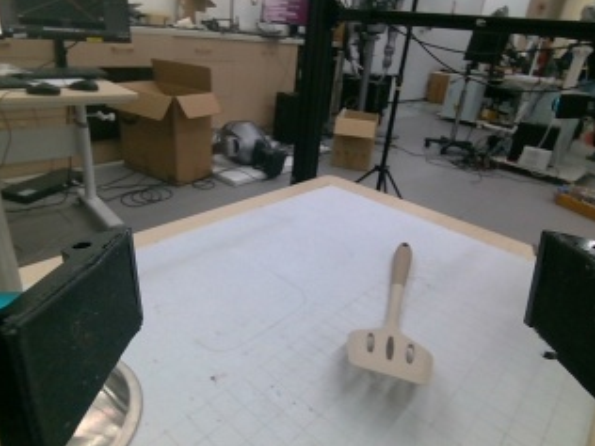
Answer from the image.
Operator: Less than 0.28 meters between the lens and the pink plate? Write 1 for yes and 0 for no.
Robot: I can't see the pink plate here.
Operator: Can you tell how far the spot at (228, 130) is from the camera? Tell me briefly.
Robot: Looks like 2.73 meters.
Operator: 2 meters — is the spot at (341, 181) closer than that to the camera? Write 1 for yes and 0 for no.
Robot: 1
